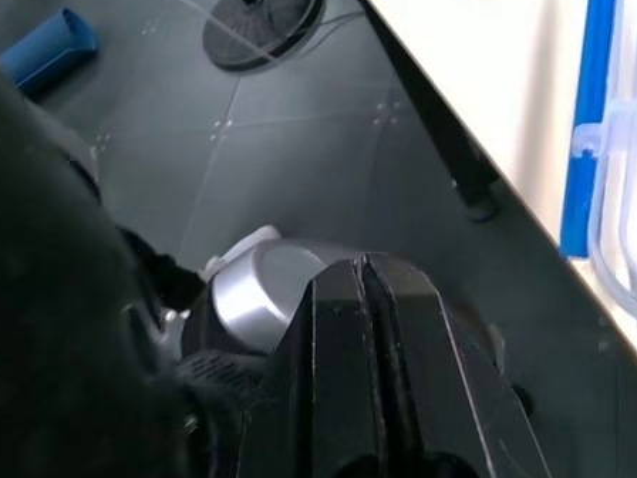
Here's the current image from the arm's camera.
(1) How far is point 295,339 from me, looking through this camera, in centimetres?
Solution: Depth: 7 centimetres.
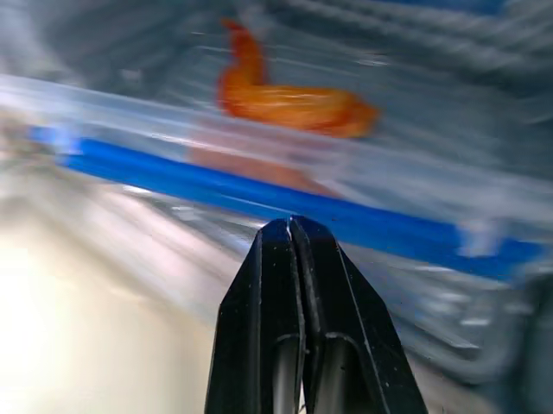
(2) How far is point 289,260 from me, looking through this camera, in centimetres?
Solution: Depth: 7 centimetres.
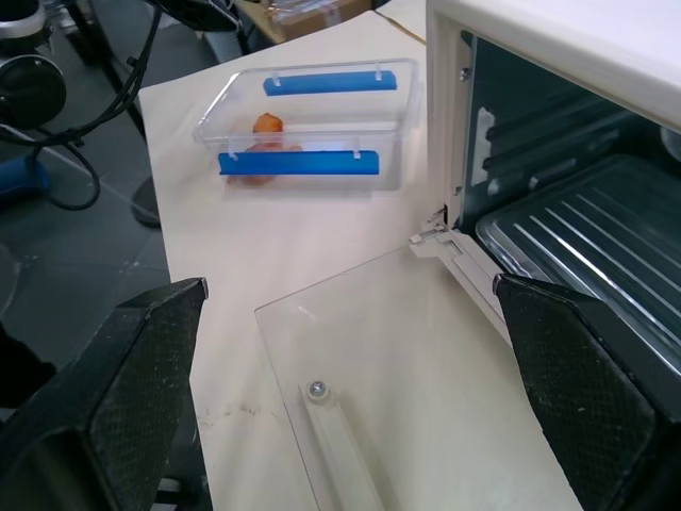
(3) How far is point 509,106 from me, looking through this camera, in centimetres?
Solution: Depth: 24 centimetres.
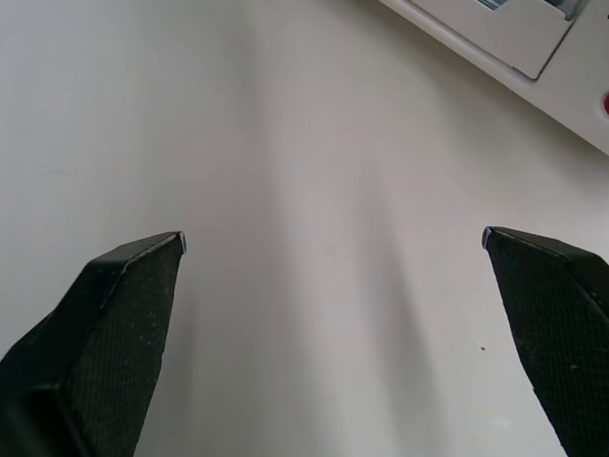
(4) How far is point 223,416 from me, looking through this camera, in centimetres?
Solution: Depth: 14 centimetres.
